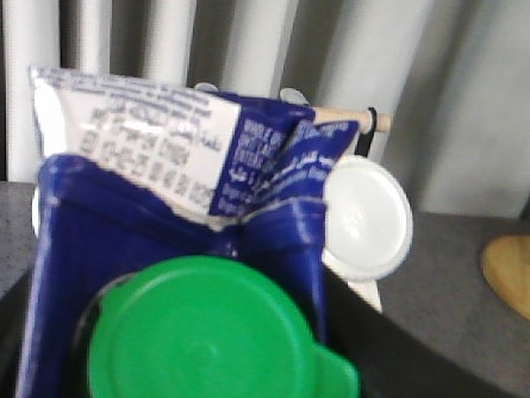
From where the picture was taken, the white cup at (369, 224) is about 35.5 centimetres away.
